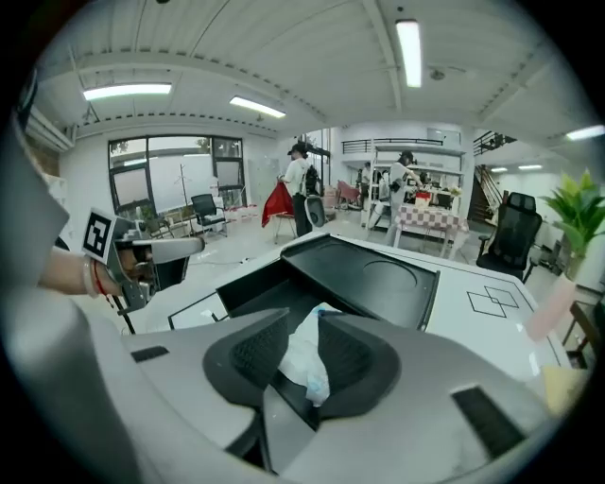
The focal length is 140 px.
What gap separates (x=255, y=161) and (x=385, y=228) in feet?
13.160

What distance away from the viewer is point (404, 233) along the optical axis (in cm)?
279.2

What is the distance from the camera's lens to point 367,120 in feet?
9.635

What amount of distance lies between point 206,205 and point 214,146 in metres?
2.077

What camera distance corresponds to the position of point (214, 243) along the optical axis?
111.11 inches

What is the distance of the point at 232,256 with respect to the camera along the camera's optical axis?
7.544 feet

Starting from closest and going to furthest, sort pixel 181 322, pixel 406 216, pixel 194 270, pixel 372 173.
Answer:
pixel 181 322, pixel 406 216, pixel 194 270, pixel 372 173

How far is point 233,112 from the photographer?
2698mm

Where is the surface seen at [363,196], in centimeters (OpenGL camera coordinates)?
(226.1, 158.5, -489.7)

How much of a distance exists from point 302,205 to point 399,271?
6.444 ft

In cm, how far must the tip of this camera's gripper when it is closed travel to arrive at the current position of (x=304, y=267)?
12.0

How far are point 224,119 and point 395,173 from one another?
4402 millimetres

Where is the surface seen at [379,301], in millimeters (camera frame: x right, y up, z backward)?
(93, -75, -151)

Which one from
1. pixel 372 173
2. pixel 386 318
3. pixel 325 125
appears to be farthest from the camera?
pixel 325 125

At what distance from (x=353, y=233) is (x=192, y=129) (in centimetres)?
497.6

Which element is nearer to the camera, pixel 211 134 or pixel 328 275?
pixel 328 275

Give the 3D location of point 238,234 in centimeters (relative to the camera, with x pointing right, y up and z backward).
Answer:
(-151.9, 9.8, -323.3)

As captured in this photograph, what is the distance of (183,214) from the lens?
10.631 ft

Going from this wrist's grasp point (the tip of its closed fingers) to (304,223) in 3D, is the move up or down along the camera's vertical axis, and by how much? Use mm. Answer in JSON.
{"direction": "up", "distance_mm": 292}

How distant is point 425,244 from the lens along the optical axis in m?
2.291

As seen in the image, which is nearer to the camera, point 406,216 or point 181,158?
point 406,216

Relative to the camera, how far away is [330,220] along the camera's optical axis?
13.121 feet

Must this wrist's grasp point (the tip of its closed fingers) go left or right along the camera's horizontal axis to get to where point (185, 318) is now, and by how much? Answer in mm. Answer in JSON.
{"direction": "left", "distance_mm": 210}

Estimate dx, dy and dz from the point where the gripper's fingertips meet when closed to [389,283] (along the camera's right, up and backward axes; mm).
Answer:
(131, -9, -71)

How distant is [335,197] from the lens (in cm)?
500.1

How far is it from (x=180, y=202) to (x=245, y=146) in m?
2.637

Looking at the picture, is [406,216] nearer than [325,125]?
Yes
